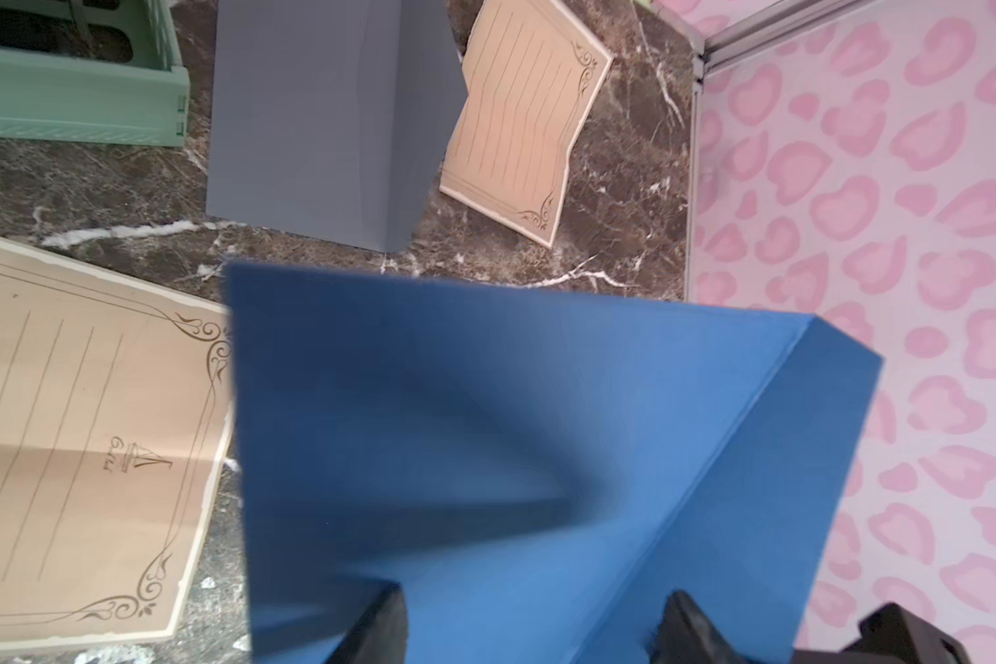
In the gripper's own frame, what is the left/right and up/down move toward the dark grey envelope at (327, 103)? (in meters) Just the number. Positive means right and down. -0.141, -0.099
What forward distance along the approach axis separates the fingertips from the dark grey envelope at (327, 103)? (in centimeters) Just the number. 28.4
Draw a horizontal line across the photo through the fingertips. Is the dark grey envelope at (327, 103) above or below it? above
